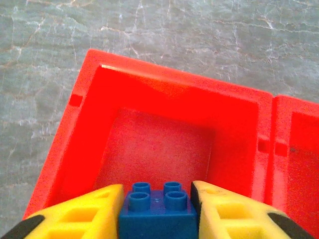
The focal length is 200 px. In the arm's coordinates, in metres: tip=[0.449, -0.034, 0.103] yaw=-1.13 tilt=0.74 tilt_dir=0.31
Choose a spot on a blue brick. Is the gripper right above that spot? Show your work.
Blue brick: at (156, 216)
Going straight down, the gripper lands at: (159, 192)
Offset right in the picture ~ -0.003 m
Offset up in the picture ~ -0.008 m
Picture right, in the arm's axes = (cos(yaw), sin(yaw)) = (cos(-1.13), sin(-1.13)) = (0.427, -0.904)
Picture up, in the arm's axes = (-sin(yaw), cos(yaw)) = (0.904, 0.427)
Move = offset right * picture right + offset up * picture up = -0.003 * (0.427, -0.904) + (-0.008) * (0.904, 0.427) = (-0.009, -0.001) m
Target = tip + move = (0.449, -0.034) + (-0.009, -0.001) = (0.440, -0.035) m
Distance to move = sqrt((-0.009)**2 + (-0.001)**2) = 0.009 m
Lined up (within 0.02 m)? 0.009 < 0.02, so yes
